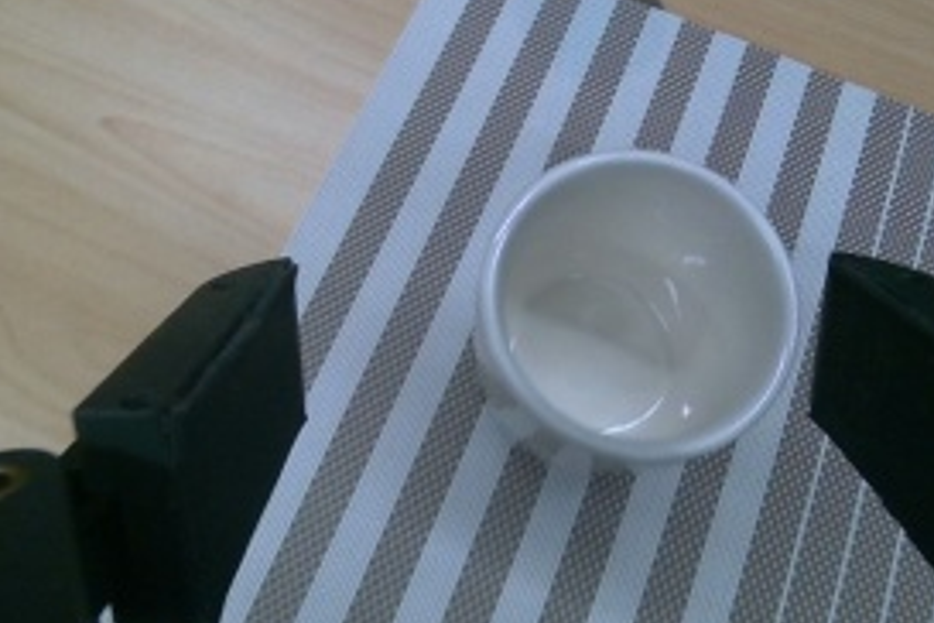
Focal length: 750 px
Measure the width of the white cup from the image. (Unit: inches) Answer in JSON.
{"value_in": 2.5}

